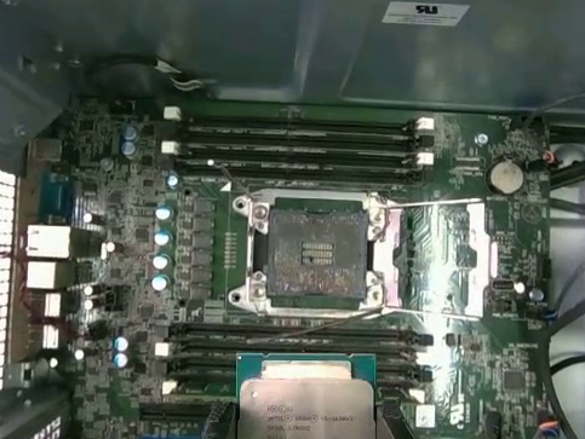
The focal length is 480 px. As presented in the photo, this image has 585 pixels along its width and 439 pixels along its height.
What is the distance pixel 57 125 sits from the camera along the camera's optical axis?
0.920 feet

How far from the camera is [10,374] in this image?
241 mm

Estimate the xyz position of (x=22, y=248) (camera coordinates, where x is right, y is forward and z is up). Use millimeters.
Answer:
(-144, 250, -15)

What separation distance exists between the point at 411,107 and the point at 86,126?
0.643 ft

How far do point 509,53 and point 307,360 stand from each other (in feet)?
0.541

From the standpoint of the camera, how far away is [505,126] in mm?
298

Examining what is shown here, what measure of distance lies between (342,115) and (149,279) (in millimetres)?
151

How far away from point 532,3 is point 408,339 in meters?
0.186

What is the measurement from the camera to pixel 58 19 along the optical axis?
0.190 meters

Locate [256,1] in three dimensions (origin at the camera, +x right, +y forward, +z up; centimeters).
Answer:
(-1.4, 17.9, 8.1)

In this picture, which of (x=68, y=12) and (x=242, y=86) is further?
(x=242, y=86)

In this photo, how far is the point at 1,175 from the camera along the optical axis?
232 millimetres

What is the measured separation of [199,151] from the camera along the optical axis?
0.284 meters

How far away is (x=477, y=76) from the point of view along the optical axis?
0.248 meters

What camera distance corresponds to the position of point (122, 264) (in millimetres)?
280

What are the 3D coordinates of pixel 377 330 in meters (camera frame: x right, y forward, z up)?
(0.050, 0.282, -0.066)

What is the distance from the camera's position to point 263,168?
0.939 feet

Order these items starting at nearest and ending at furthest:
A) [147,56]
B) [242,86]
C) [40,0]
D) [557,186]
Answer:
[40,0], [147,56], [242,86], [557,186]

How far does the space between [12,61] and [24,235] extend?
99mm

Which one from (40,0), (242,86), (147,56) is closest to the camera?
(40,0)

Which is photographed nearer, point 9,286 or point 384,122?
point 9,286

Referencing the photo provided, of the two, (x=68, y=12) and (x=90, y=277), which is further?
(x=90, y=277)

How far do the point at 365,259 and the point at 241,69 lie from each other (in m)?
0.127
